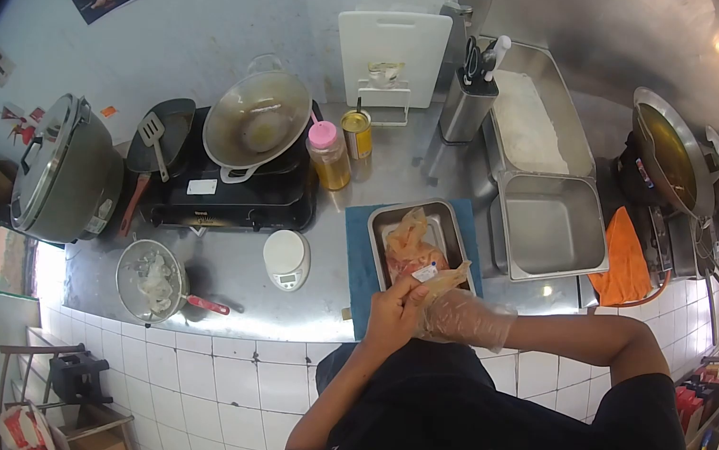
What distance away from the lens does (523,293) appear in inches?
26.38

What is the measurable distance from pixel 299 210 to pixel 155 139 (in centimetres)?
50.8

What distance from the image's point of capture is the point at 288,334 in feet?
2.241

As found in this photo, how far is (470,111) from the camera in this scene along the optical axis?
716 millimetres

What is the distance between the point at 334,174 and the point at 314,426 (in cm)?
55.5

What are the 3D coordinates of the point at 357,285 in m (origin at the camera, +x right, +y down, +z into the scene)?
(-0.006, 0.147, 0.703)

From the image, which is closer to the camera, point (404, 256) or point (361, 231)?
point (404, 256)

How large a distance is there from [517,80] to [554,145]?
0.280m

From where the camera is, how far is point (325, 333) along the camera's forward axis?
26.65 inches

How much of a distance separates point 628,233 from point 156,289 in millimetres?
1466

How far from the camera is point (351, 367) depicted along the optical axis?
39.9 centimetres

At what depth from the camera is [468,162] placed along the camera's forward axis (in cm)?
94.5

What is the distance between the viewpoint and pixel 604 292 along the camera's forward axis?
2.095 feet

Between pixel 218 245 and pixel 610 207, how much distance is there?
1.373 m

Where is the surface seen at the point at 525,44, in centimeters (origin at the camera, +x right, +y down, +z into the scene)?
(57.5, -66.3, 77.2)

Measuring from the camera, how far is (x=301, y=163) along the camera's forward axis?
0.694 meters

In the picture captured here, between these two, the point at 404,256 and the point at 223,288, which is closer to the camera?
the point at 404,256

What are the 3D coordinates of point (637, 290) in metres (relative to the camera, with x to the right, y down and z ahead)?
(0.947, 0.220, 0.635)

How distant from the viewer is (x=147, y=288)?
62.8 cm

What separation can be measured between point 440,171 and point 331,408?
2.985 ft
